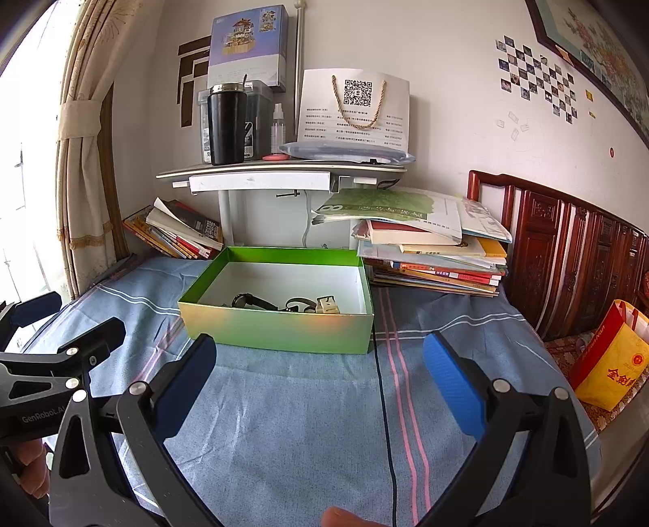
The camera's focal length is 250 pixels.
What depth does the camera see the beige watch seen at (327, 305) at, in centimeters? Roughly 34.7 centimeters.
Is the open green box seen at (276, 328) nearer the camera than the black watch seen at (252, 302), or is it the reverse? Pretty sure it's the open green box.
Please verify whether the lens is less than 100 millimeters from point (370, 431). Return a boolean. false
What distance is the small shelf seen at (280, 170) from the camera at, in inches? Roughly 14.2 inches.
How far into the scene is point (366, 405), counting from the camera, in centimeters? Somewhere near 25.8 centimeters.
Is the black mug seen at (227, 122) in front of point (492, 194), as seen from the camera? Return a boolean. true
